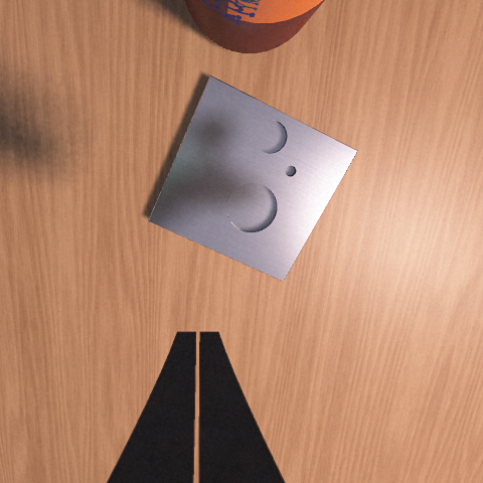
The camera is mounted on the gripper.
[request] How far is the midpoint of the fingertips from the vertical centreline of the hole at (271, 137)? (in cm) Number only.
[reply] 7.0
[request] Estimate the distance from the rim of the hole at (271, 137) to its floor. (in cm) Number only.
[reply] 0.4
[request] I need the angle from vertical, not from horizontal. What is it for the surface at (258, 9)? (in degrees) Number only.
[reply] 0
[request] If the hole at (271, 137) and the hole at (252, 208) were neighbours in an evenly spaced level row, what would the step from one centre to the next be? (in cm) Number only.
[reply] 4.3
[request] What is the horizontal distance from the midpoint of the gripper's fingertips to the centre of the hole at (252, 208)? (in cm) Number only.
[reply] 3.3
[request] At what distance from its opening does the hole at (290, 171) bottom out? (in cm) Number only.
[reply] 0.5
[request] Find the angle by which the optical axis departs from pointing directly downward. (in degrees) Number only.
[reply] 17
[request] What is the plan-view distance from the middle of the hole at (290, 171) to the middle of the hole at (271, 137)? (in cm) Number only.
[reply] 2.3
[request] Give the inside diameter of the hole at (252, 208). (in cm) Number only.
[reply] 3.1
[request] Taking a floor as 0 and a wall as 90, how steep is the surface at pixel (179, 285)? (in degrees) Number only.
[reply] 0
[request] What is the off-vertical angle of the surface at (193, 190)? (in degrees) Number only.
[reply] 90
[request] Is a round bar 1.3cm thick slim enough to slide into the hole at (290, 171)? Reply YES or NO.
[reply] NO
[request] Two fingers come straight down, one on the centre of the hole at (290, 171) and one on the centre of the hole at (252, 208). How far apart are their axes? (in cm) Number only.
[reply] 3.1
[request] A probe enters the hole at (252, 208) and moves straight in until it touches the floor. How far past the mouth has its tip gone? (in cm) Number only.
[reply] 0.5
